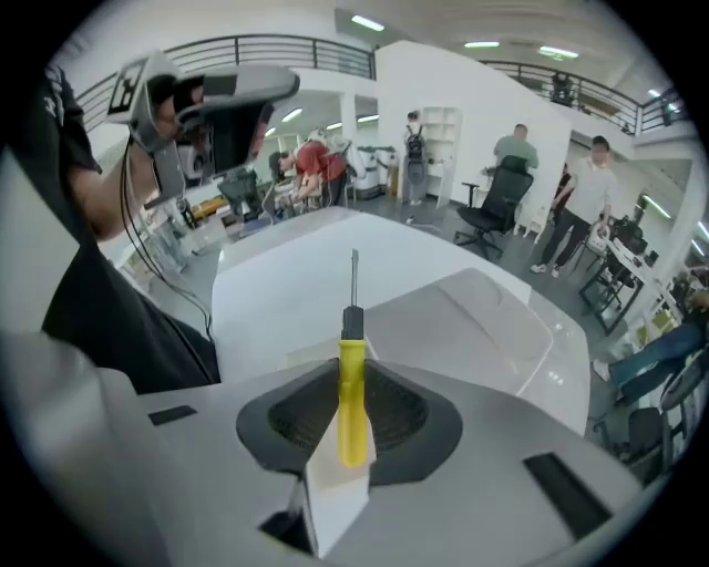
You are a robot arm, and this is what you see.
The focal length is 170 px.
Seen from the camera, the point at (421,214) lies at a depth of 2.63 m.
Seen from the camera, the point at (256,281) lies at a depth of 0.49 m.
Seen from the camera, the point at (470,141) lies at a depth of 2.02 m.
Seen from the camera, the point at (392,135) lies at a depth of 2.90 m.
